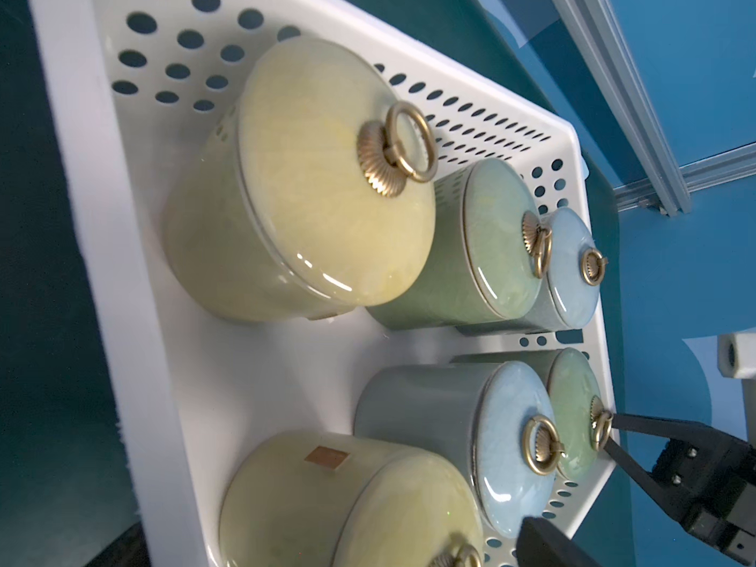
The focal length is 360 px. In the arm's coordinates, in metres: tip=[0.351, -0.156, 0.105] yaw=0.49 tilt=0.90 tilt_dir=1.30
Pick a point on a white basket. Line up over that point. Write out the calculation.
White basket: pixel (215, 383)
Where the gripper would land: (219, 463)
Offset right in the image ~ -0.003 m
Offset up in the image ~ 0.032 m
Image right, in the arm's axes = (cos(yaw), sin(yaw)) = (cos(0.49), sin(0.49)) = (0.882, 0.471)
Image up, in the arm's axes = (-sin(yaw), cos(yaw)) = (-0.471, 0.882)
Move = offset right * image right + offset up * image up = -0.003 * (0.882, 0.471) + 0.032 * (-0.471, 0.882) = (-0.018, 0.027) m
New position = tip + move = (0.351, -0.156) + (-0.018, 0.027) = (0.333, -0.129) m
Distance to move = sqrt((-0.018)**2 + 0.027**2) = 0.032 m
Lined up before the move (within 0.02 m)? 0.032 >= 0.02, so no
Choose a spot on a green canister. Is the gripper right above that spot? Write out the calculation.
Green canister: pixel (480, 278)
Where the gripper would land: (219, 463)
Offset right in the image ~ 0.086 m
Offset up in the image ~ 0.076 m
Image right, in the arm's axes = (cos(yaw), sin(yaw)) = (cos(0.49), sin(0.49)) = (0.882, 0.471)
Image up, in the arm's axes = (-sin(yaw), cos(yaw)) = (-0.471, 0.882)
Move = offset right * image right + offset up * image up = 0.086 * (0.882, 0.471) + 0.076 * (-0.471, 0.882) = (0.040, 0.108) m
New position = tip + move = (0.351, -0.156) + (0.040, 0.108) = (0.391, -0.048) m
Distance to move = sqrt(0.040**2 + 0.108**2) = 0.115 m
Lined up (within 0.02 m)? 0.115 >= 0.02, so no
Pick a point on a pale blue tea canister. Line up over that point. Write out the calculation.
Pale blue tea canister: pixel (473, 412)
Where the gripper would land: (219, 463)
Offset right in the image ~ 0.083 m
Offset up in the image ~ 0.020 m
Image right, in the arm's axes = (cos(yaw), sin(yaw)) = (cos(0.49), sin(0.49)) = (0.882, 0.471)
Image up, in the arm's axes = (-sin(yaw), cos(yaw)) = (-0.471, 0.882)
Move = offset right * image right + offset up * image up = 0.083 * (0.882, 0.471) + 0.020 * (-0.471, 0.882) = (0.064, 0.057) m
New position = tip + move = (0.351, -0.156) + (0.064, 0.057) = (0.415, -0.099) m
Distance to move = sqrt(0.064**2 + 0.057**2) = 0.086 m
Lined up before the move (within 0.02 m)? 0.086 >= 0.02, so no
